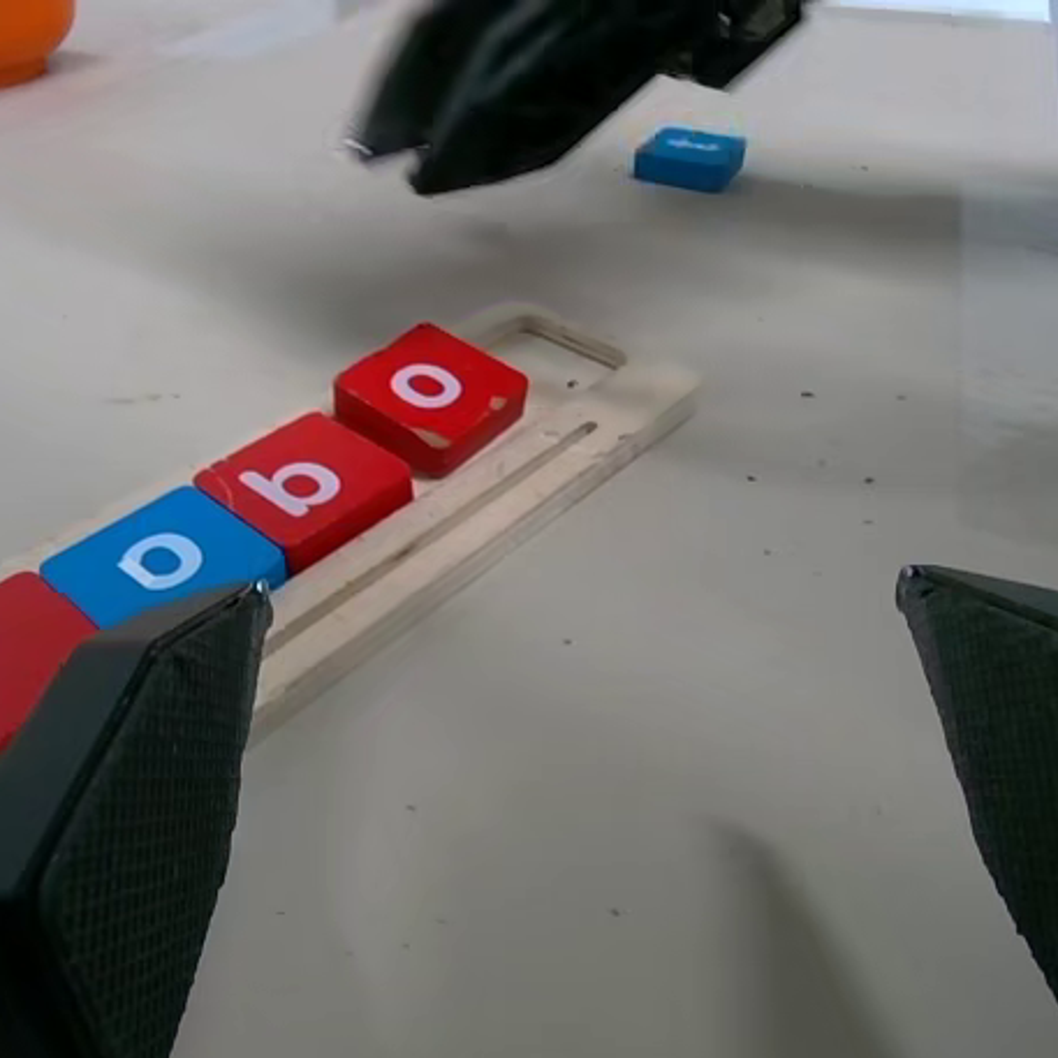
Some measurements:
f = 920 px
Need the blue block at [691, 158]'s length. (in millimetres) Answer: It's about 37 mm long.
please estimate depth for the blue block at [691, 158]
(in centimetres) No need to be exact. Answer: About 31 cm.
